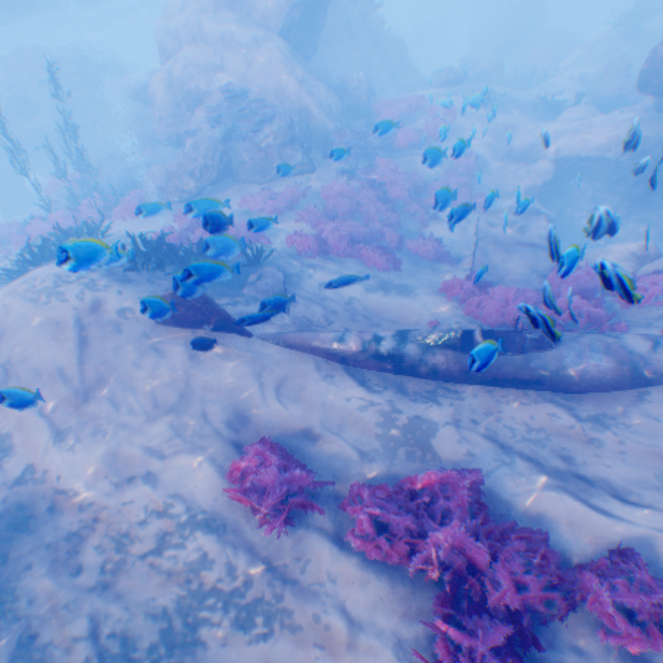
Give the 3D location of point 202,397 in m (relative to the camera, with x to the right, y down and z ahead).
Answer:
(-2.32, 1.19, 8.13)

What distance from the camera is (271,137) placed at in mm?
18596

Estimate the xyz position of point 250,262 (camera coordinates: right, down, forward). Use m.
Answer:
(-2.15, -1.76, 12.32)

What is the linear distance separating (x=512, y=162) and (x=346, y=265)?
12.5 metres

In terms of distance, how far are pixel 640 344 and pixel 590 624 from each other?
5155 mm

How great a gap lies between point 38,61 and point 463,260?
3561 centimetres

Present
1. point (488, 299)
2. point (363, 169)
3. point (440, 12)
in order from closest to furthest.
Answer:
point (488, 299)
point (363, 169)
point (440, 12)

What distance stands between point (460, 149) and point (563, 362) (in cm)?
410

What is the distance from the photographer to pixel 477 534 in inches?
239

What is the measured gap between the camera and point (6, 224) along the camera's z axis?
22056mm

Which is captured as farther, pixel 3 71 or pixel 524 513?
pixel 3 71

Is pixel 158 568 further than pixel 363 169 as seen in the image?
No

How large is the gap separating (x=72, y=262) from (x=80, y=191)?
23754 mm

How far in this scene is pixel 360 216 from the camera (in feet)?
56.8

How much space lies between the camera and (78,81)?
114 ft

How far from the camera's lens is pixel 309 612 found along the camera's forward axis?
5.66 meters

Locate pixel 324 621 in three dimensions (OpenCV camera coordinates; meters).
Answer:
(-0.10, 3.61, 5.59)

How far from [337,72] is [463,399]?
28997 mm

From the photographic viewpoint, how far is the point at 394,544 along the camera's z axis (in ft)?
19.8

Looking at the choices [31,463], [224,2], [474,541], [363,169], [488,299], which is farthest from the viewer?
[224,2]

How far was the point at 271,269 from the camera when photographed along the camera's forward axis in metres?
11.5

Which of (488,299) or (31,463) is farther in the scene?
(488,299)

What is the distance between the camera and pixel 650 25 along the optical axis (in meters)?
30.6
